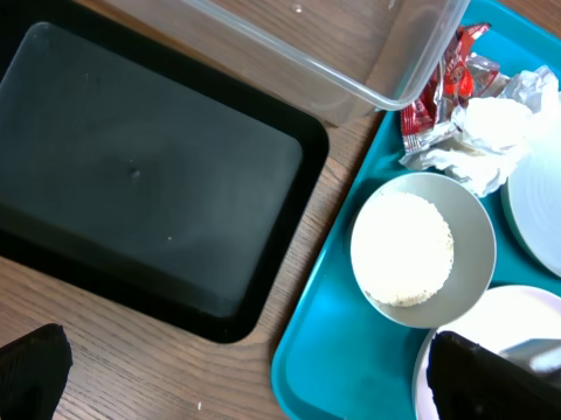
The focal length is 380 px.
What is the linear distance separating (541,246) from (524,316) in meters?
0.068

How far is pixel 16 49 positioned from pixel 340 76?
10.10 inches

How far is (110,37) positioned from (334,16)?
19.6cm

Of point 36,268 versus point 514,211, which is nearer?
point 36,268

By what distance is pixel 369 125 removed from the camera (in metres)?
0.349

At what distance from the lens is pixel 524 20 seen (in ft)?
1.198

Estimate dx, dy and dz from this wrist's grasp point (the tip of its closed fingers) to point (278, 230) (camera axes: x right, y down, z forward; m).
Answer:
(0.006, -0.017, 0.225)

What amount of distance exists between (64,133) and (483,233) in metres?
0.348

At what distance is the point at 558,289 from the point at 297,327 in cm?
25.7

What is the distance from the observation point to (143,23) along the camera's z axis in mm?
303

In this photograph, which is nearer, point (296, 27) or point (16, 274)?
point (16, 274)

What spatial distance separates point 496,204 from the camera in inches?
14.50

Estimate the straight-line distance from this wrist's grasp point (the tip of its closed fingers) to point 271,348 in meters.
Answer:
0.244

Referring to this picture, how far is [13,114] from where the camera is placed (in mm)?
285

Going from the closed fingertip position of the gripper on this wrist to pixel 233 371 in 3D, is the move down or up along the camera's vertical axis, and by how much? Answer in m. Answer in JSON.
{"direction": "down", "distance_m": 0.102}

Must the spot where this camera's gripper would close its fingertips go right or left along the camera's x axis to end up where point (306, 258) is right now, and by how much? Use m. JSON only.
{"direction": "right", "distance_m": 0.031}

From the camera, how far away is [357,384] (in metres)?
0.335

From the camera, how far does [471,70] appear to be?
0.352 metres

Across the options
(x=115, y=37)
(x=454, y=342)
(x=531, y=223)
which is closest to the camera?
(x=454, y=342)

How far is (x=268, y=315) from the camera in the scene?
32.3 centimetres

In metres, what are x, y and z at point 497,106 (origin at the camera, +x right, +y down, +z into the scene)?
(0.174, -0.083, 0.319)

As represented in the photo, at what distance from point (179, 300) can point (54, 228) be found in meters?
0.116

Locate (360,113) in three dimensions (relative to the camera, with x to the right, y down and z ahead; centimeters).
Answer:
(6.1, -7.5, 30.1)

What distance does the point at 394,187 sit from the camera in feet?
1.053

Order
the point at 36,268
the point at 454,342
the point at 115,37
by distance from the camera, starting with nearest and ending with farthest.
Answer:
the point at 454,342 < the point at 36,268 < the point at 115,37

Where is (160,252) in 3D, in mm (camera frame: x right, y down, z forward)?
(-99, 35, 305)
